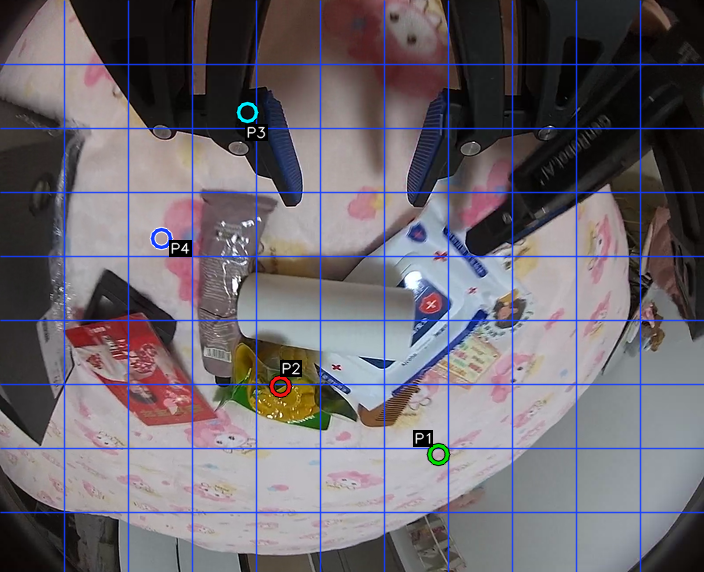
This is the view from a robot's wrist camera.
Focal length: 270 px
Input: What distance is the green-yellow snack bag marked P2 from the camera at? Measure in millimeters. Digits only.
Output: 133
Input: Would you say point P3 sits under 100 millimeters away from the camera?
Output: yep
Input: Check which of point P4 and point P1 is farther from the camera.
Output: point P1
